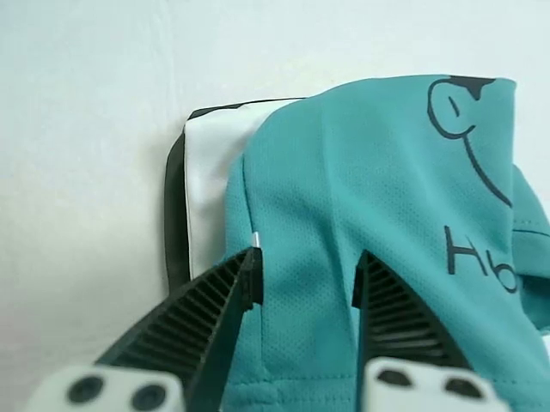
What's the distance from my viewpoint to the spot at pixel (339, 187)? 14.5 centimeters.
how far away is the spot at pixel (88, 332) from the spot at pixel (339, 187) 14.3 centimeters.
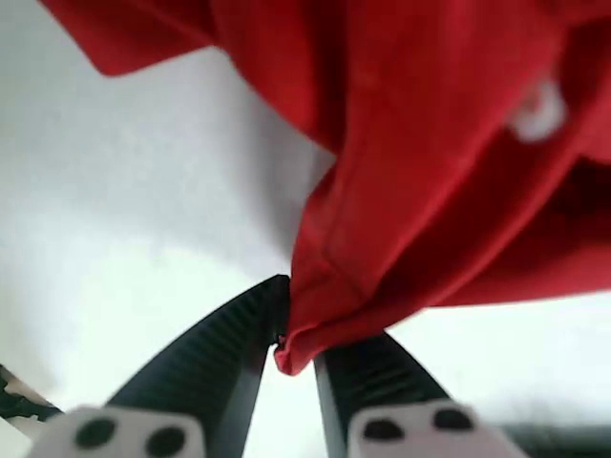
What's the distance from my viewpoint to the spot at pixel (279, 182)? 11.4 centimeters.
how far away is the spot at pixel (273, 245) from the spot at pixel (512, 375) 8.2 centimeters.
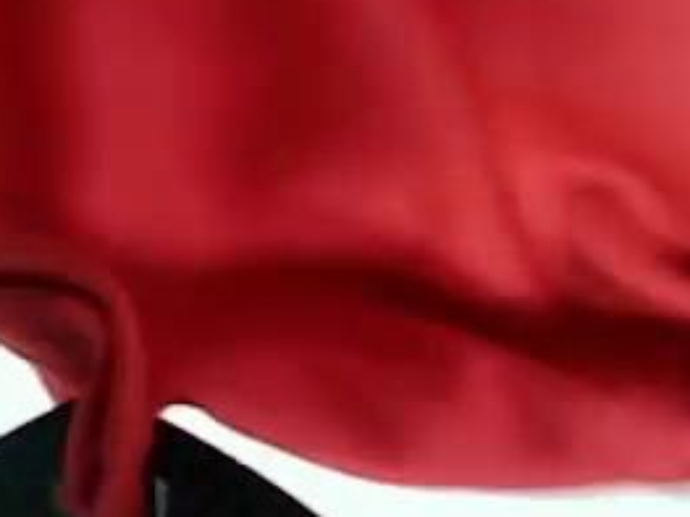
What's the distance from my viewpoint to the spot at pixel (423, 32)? 13.4 centimeters.
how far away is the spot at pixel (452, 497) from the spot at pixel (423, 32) 6.8 centimeters.
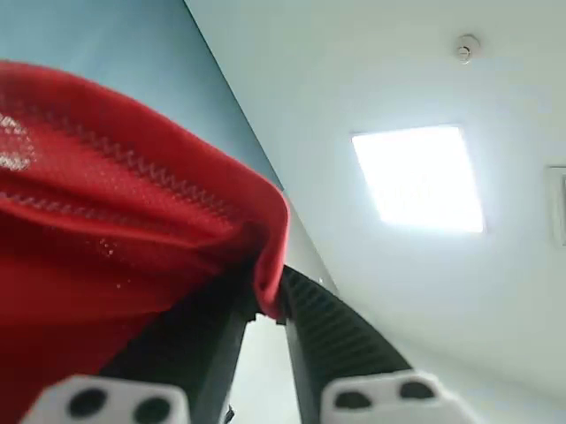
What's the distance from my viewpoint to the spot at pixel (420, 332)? 296.8 centimeters.
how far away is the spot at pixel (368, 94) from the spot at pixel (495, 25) 62.0 centimeters.
